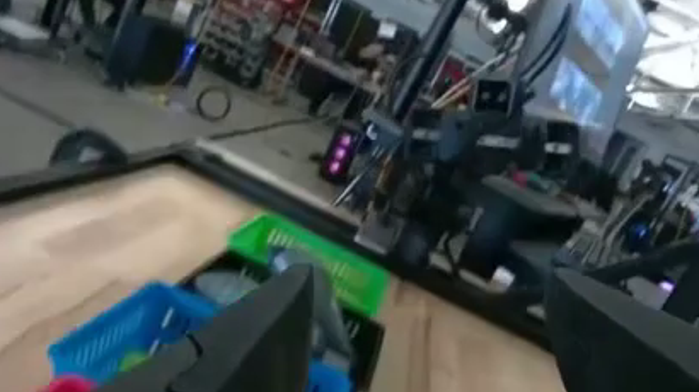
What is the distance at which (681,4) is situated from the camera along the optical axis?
334.4 cm

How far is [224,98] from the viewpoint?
12.581 ft

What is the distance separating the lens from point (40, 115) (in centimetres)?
255.9

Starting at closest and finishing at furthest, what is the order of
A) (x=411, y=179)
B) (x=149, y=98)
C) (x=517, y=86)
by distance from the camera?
1. (x=517, y=86)
2. (x=411, y=179)
3. (x=149, y=98)

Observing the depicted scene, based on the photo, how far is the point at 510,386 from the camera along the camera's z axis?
48.3cm

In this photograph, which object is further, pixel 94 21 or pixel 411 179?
pixel 94 21

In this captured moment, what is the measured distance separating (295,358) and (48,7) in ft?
13.222

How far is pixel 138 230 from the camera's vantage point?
45.8 centimetres

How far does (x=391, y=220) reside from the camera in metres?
0.715

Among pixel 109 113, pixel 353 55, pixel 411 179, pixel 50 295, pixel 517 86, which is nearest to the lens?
pixel 50 295

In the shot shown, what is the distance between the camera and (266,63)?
4.137 m

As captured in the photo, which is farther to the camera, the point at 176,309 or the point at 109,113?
the point at 109,113

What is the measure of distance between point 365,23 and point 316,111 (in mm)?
742

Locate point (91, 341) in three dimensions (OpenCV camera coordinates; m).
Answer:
(-0.133, 0.075, 0.292)

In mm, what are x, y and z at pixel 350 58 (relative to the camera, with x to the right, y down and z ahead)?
(12, -1007, 4056)

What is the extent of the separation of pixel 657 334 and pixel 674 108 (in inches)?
158.56

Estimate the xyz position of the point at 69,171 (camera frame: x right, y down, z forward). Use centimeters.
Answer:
(-24.0, -2.1, 48.7)

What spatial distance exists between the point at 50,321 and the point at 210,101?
11.518 feet

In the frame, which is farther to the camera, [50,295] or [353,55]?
[353,55]

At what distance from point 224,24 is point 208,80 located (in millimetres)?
442

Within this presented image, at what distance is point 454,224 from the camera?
74.7cm

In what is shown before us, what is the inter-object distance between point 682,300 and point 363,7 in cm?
363.3

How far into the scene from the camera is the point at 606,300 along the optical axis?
0.086 m
